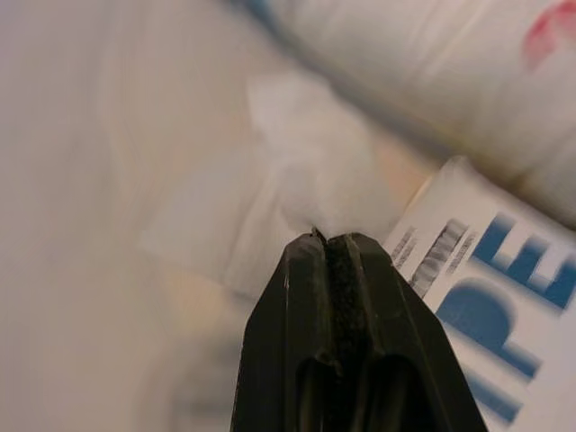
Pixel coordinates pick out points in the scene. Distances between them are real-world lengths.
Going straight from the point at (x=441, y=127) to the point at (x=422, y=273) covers 85 mm.
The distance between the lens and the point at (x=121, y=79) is 277 mm.
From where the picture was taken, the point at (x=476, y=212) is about 160 mm away.
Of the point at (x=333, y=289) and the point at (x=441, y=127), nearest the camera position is the point at (x=333, y=289).
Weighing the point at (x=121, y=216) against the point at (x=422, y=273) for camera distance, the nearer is the point at (x=422, y=273).
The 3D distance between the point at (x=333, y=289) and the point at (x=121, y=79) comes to 273 mm.
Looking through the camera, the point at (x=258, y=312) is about 69 mm away.
